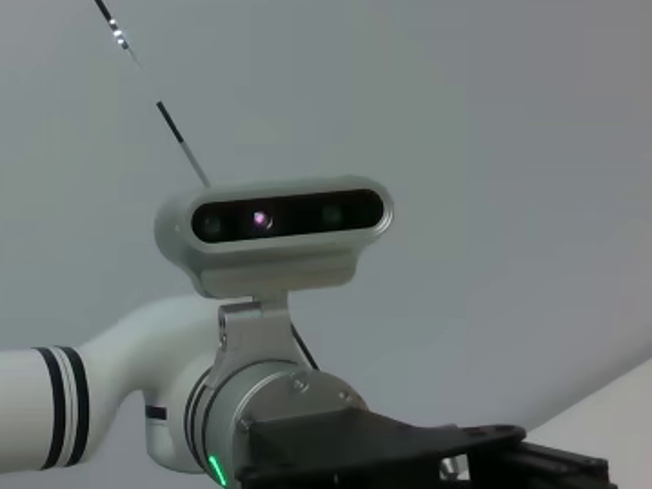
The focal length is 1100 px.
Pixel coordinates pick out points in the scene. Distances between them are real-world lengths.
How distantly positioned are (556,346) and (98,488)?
0.360 meters

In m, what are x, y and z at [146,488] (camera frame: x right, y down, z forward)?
(-0.132, 0.178, 0.813)

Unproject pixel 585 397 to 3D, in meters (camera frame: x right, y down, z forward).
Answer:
(0.199, 0.116, 0.877)

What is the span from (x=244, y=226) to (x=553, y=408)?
48.4 centimetres

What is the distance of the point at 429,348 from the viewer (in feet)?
2.775

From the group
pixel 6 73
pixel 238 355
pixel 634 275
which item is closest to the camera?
pixel 238 355

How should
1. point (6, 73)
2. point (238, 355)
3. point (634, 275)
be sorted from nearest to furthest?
1. point (238, 355)
2. point (6, 73)
3. point (634, 275)

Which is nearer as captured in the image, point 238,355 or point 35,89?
point 238,355

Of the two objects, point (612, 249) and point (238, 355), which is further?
point (612, 249)

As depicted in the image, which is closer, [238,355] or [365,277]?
[238,355]

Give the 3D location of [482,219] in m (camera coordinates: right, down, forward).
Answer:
(0.117, -0.020, 0.840)

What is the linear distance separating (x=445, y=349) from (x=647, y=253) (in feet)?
0.569

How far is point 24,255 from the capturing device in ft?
2.518

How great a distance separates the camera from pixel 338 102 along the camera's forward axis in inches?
31.68

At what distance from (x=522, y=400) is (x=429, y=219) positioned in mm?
159

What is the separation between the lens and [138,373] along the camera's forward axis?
519mm

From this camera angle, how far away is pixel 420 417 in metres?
0.852

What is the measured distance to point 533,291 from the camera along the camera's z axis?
0.857 meters

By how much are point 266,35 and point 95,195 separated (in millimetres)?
169

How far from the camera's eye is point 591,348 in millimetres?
872

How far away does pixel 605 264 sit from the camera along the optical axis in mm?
866

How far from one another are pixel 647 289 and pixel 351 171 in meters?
0.251

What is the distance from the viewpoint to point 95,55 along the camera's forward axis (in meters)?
0.760
